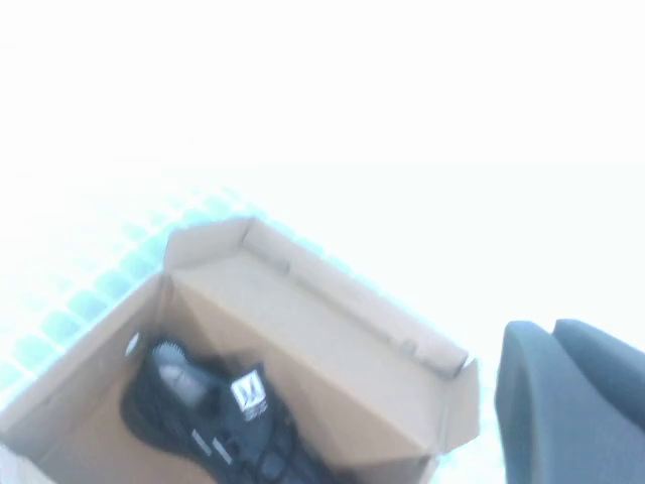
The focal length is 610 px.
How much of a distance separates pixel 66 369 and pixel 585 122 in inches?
20.45

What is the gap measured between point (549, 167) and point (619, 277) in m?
0.139

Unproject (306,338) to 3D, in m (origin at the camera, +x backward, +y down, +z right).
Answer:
(-0.660, 0.090, -0.015)

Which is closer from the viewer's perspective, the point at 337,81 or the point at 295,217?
the point at 337,81

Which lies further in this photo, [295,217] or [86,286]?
[295,217]

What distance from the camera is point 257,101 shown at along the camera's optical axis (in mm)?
787

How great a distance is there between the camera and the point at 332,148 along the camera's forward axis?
0.762 m

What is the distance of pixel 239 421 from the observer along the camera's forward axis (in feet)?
1.889

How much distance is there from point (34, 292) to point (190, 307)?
0.212 m

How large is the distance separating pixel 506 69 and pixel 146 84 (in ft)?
1.716

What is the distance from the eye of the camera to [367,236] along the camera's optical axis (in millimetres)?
812

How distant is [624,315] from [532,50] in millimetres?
300

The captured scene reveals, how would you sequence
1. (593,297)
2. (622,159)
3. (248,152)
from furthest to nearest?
(248,152), (593,297), (622,159)

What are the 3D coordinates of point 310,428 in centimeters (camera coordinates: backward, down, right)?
(-64.0, 18.1, -1.0)

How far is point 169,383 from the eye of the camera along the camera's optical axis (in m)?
0.584

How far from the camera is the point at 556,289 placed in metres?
0.695

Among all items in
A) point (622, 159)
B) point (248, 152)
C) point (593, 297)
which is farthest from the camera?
point (248, 152)

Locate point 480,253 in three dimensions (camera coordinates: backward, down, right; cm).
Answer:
(-72.6, -0.2, 18.9)

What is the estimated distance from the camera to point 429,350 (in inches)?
30.10

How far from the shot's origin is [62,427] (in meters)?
0.589

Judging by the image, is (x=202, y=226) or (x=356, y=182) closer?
(x=202, y=226)

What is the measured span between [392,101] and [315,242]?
25.4 centimetres

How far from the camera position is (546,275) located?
691 mm
